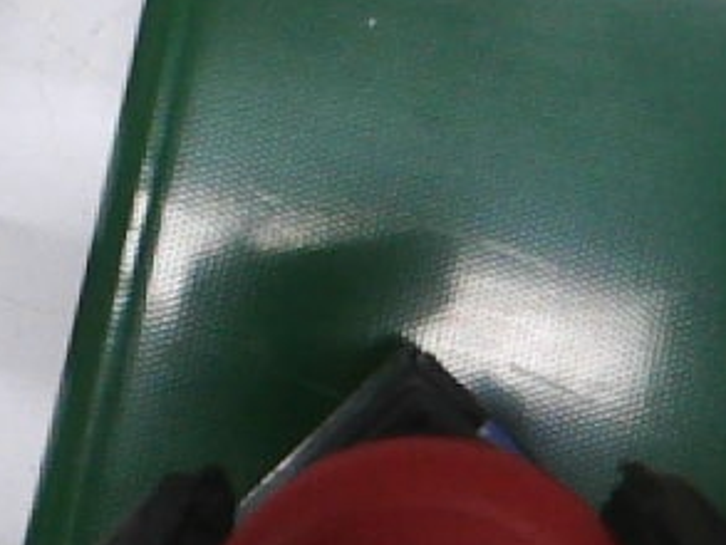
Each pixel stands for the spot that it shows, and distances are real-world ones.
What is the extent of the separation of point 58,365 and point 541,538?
6.29 inches

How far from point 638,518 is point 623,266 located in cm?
6.7

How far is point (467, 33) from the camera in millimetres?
177

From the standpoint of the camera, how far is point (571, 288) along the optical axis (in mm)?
177

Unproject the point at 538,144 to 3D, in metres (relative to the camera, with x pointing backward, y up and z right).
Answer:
(-0.177, 0.019, 0.026)

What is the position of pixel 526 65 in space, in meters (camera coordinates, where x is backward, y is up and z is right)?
(-0.177, 0.030, 0.024)

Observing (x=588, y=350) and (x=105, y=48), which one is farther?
(x=105, y=48)

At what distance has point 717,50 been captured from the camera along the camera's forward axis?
177 mm

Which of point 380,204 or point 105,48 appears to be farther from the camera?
point 105,48

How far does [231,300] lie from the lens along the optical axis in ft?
0.579

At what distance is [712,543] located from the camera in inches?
4.09

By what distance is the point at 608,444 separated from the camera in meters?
0.176

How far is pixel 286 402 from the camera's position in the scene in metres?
0.176

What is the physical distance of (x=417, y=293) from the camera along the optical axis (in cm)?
17.7

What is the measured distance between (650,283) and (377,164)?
0.143 ft

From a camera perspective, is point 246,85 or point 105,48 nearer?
point 246,85

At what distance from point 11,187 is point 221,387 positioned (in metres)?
0.090

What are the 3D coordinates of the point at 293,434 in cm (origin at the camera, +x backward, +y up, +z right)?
(-17.6, -2.3, -1.0)

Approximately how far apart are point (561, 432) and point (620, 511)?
0.181 feet

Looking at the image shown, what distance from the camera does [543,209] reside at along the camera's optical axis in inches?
6.97

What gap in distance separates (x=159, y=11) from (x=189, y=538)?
0.304 feet
